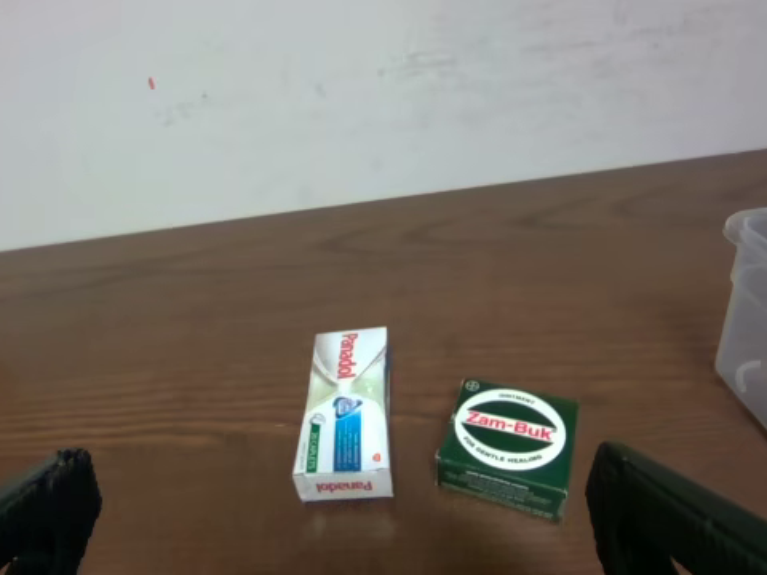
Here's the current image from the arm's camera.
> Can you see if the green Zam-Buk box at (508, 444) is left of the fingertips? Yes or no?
No
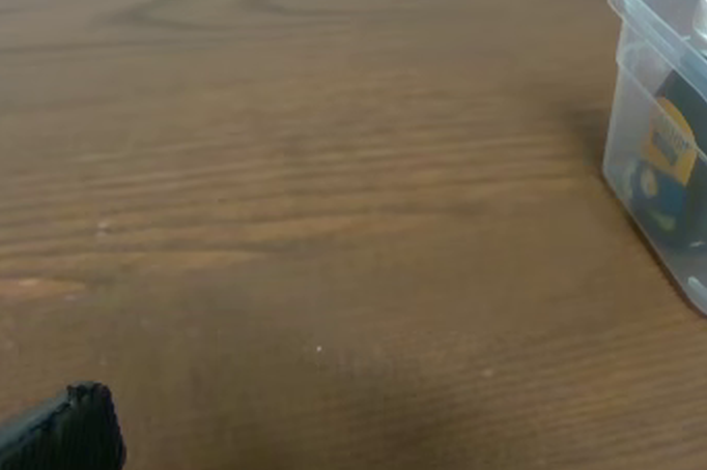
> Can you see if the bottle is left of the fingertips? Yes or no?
No
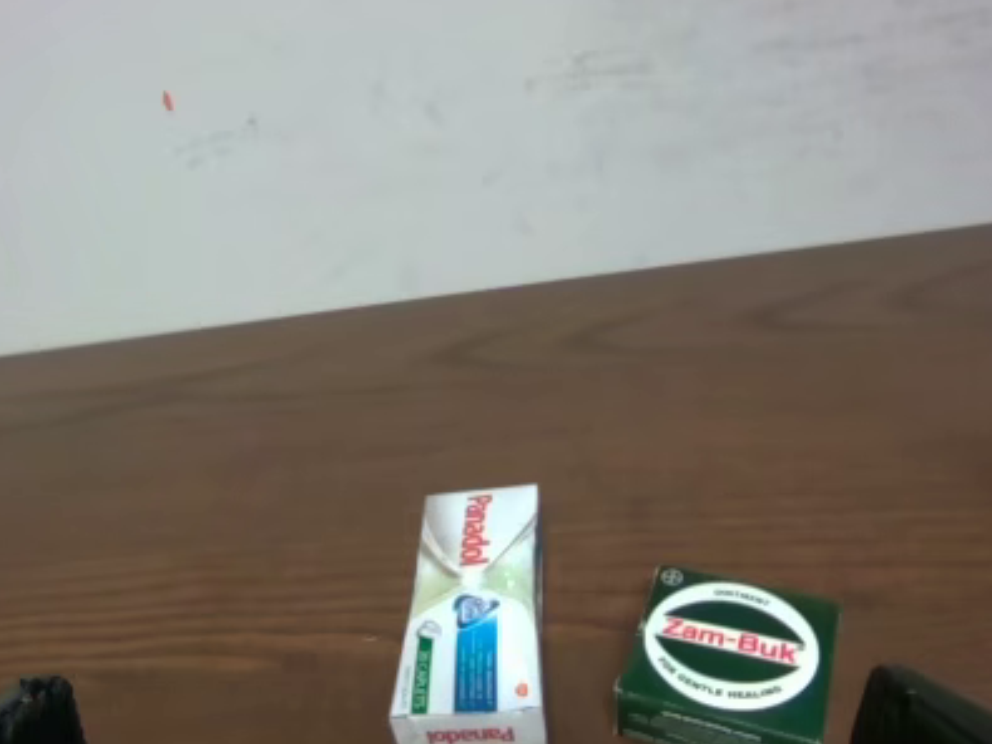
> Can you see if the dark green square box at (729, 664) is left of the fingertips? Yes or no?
No
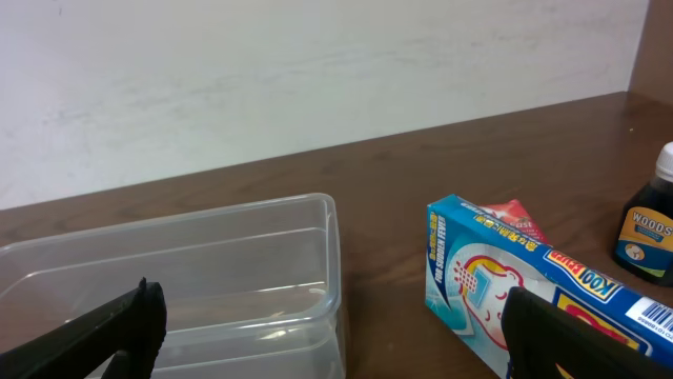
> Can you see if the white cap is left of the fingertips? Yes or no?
No
